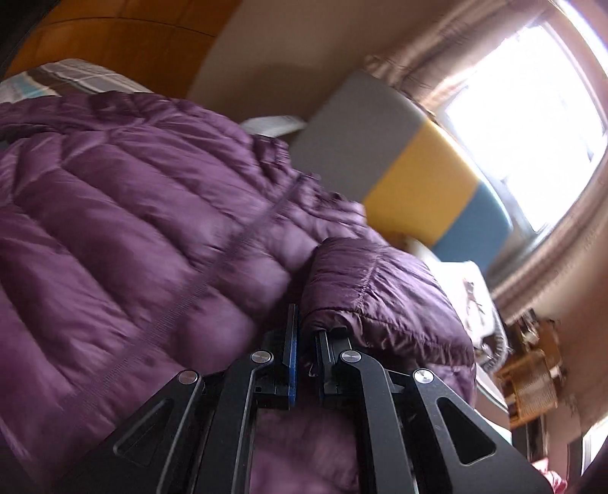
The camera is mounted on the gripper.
**Question:** How far is the spot at 113,342 from me, looking through this camera? No need to be exact.
**Answer:** 7 cm

**Question:** How far is the spot at 190,266 from me, looking through this camera? No need to be exact.
**Answer:** 13 cm

**Question:** How far is the spot at 453,258 from me, looking through this camera? No need to be exact.
**Answer:** 95 cm

**Question:** How far is the spot at 341,146 from me, looking through this camera? No need to be exact.
**Answer:** 84 cm

**Question:** How far is the spot at 188,344 from me, looking through this camera? No need to be exact.
**Answer:** 10 cm

**Question:** How far is the spot at 181,254 from me, looking through this camera? No need to be exact.
**Answer:** 13 cm

**Question:** Depth estimate for the spot at 317,207, please. No need to be exact.
**Answer:** 26 cm

